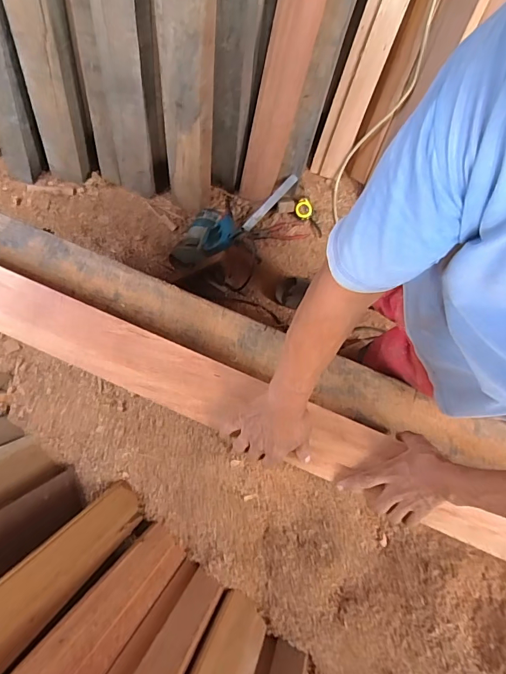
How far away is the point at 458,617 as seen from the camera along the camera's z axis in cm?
84.1

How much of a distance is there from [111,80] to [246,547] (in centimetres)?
116.2

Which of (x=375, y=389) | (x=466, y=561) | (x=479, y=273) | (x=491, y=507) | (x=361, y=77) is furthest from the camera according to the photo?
(x=361, y=77)

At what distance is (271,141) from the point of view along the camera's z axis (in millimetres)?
1273

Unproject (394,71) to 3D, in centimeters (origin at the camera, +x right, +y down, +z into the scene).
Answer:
(41.2, -77.9, 117.4)

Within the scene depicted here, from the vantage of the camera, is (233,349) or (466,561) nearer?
(233,349)

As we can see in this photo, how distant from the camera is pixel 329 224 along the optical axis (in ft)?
4.531

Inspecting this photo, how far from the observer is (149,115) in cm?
108.9

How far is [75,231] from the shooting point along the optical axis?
4.371 ft

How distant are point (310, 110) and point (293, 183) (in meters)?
0.239

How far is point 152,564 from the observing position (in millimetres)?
887

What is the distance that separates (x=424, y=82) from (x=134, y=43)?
0.788 meters

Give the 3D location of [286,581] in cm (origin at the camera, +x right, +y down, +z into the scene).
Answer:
(6.8, 50.7, 92.6)

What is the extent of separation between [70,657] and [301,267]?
1.110m

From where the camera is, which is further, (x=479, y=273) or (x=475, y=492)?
(x=475, y=492)

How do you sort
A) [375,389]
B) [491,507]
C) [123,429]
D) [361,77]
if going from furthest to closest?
[361,77] > [123,429] > [375,389] > [491,507]

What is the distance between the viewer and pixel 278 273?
1389 millimetres

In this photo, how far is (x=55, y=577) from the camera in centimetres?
75.3

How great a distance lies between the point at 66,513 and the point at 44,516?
1.97 inches

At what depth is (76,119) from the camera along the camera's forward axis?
3.696 ft

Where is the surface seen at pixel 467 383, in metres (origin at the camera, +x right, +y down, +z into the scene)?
(0.304, 0.062, 0.615)

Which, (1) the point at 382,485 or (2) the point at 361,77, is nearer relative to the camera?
(1) the point at 382,485

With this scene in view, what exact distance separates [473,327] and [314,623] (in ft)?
2.500
